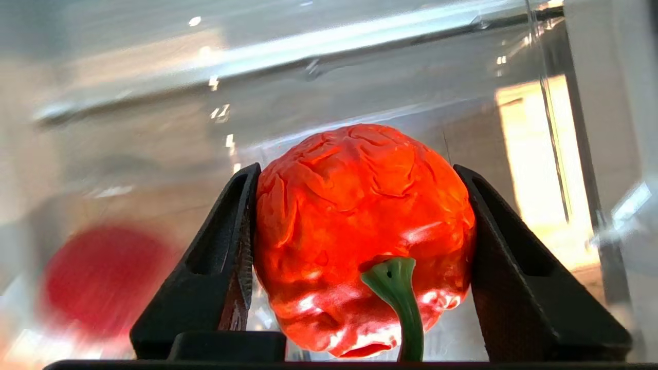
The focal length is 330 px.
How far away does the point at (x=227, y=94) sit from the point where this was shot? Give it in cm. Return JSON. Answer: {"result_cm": 31.7}
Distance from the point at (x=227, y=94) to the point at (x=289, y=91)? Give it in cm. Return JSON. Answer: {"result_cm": 5.9}
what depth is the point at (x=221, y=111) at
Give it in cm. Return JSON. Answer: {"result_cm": 31.9}
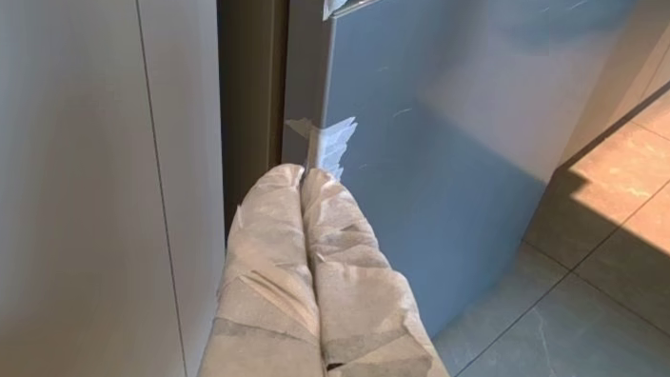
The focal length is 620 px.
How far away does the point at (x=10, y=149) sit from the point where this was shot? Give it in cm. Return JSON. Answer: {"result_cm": 38.0}
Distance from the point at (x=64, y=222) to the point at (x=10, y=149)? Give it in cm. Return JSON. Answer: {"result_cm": 8.5}
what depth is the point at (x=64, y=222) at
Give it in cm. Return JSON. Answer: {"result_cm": 44.8}
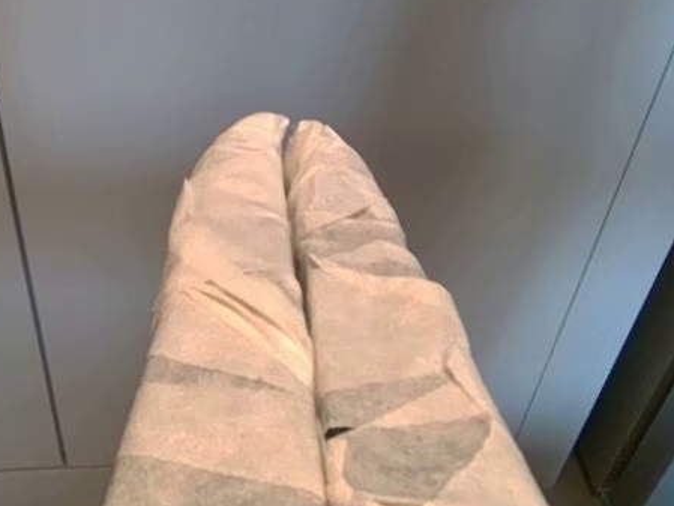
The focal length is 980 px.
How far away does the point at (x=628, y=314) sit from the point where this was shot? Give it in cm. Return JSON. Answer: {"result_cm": 90.6}
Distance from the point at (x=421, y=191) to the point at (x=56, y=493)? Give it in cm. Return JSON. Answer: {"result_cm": 50.6}
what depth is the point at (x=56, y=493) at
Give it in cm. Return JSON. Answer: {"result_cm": 97.7}
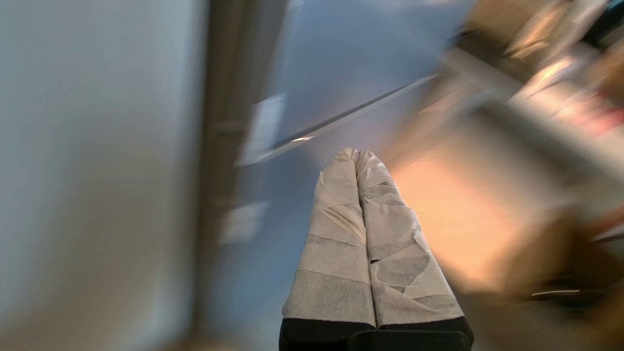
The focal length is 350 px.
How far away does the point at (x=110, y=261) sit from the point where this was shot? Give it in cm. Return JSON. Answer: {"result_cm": 46.7}
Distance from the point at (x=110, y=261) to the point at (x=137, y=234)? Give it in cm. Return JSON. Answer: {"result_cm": 4.6}
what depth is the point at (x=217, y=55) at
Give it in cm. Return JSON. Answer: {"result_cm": 37.6}
